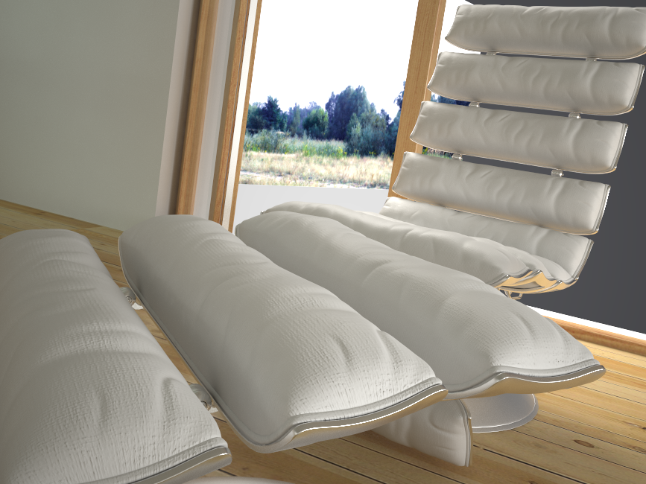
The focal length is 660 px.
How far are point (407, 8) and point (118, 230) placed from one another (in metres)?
23.1

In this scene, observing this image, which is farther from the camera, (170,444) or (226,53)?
(226,53)

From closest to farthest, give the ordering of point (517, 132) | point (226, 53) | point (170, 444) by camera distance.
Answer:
point (170, 444)
point (517, 132)
point (226, 53)

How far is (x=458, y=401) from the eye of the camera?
3.68 feet

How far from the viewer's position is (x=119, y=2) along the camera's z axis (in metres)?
2.69

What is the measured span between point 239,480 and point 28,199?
2.45 meters

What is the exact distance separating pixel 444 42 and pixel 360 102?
69.6 ft

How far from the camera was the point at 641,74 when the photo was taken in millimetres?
1570

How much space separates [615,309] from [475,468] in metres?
1.13

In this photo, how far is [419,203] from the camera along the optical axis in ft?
5.68

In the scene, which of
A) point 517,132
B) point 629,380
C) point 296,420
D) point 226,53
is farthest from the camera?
point 226,53

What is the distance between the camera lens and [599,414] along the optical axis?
151cm

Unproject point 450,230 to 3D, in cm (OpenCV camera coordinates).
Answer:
(32, -3, 164)

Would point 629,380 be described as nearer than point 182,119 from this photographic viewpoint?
Yes

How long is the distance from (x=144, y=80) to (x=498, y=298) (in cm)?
237

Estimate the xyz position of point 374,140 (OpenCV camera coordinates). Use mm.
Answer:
(1893, -3743, 24091)

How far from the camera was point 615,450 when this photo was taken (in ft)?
4.38

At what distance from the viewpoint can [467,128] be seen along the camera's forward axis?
5.69 feet

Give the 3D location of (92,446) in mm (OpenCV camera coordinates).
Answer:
(-127, 112, 375)

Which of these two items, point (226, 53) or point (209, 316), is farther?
point (226, 53)

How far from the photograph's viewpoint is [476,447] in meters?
1.26

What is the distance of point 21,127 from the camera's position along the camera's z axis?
3003 millimetres

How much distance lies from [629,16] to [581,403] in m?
0.96
